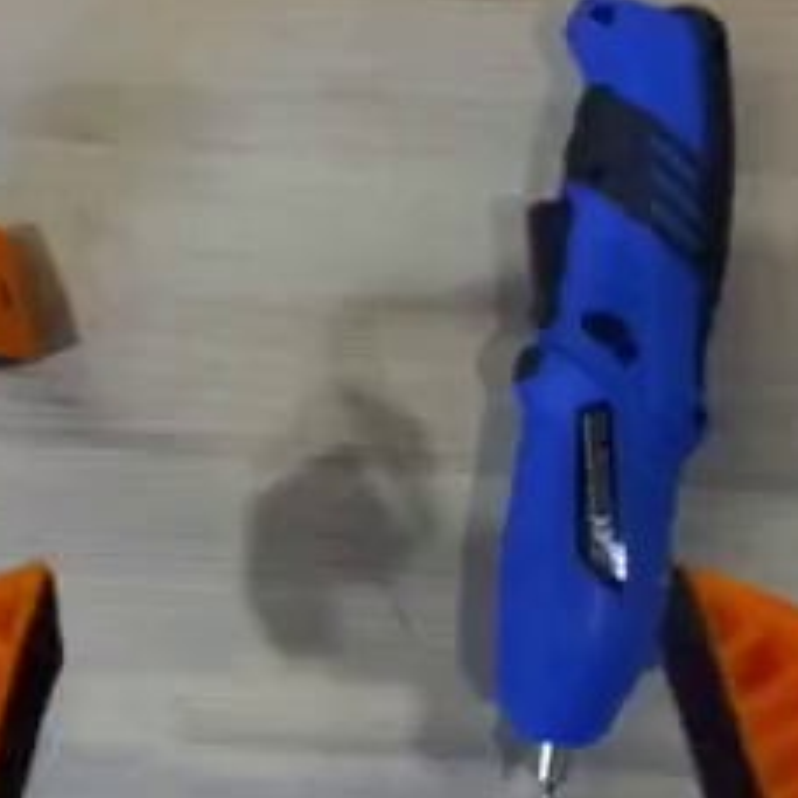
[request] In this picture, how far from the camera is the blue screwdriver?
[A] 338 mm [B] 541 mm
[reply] [A]
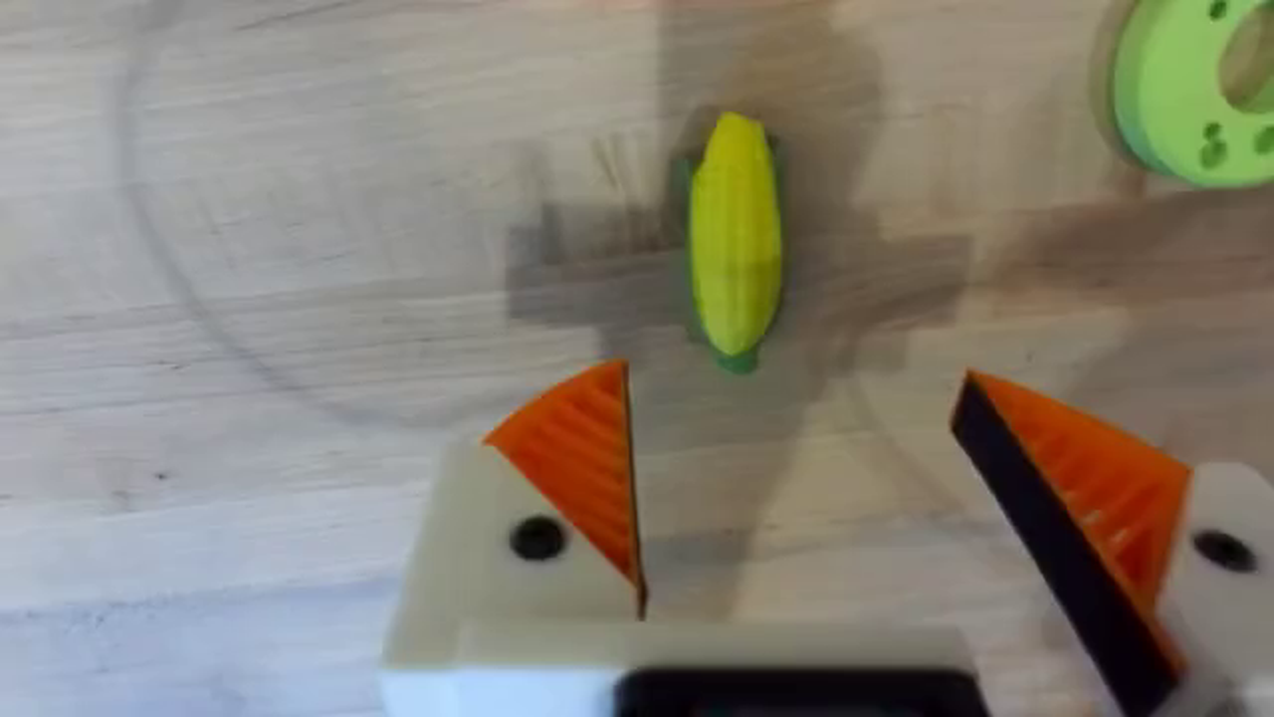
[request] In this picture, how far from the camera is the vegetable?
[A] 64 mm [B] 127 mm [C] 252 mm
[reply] [C]
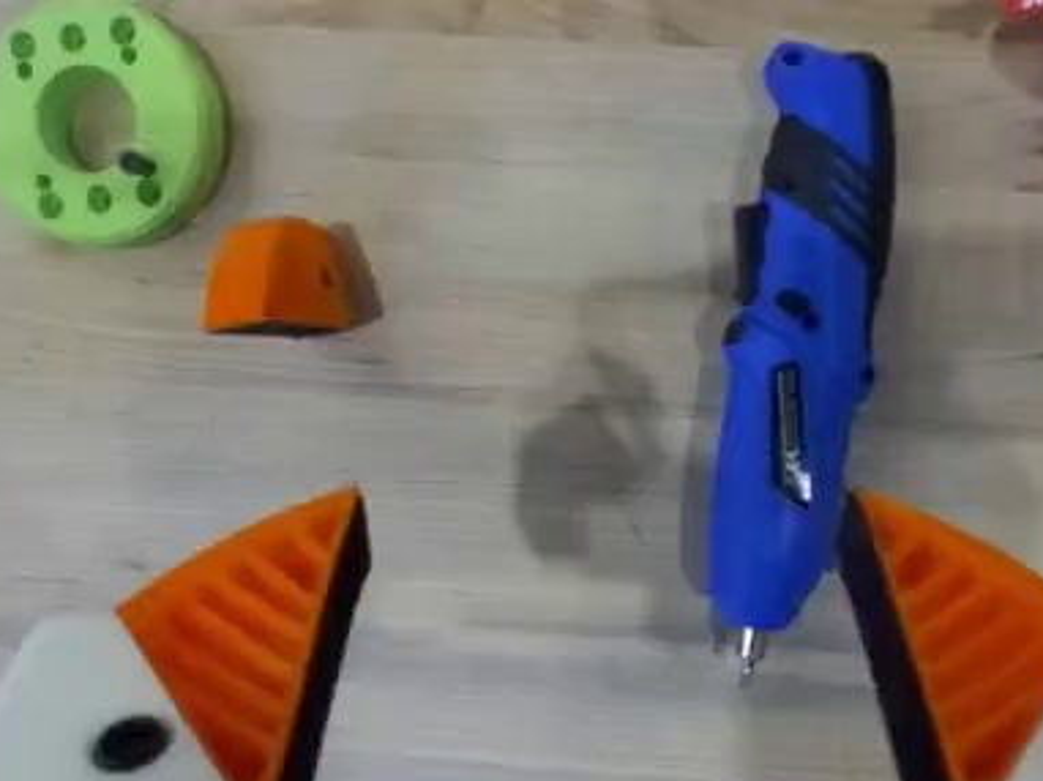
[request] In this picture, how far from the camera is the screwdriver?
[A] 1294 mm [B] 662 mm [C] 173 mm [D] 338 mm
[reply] [D]
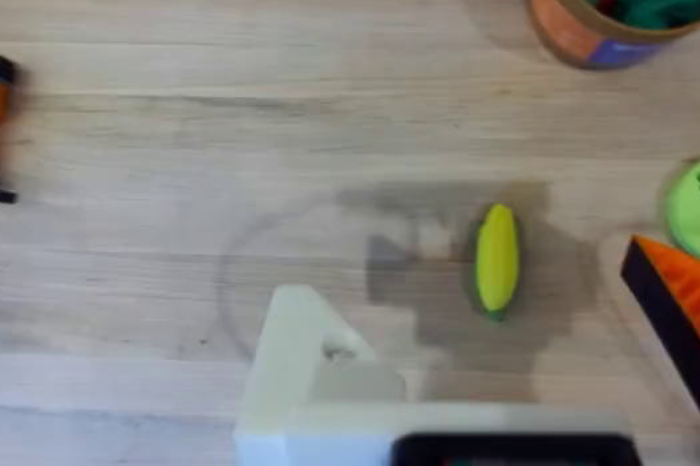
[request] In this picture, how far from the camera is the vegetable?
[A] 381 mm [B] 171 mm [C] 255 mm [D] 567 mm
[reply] [A]
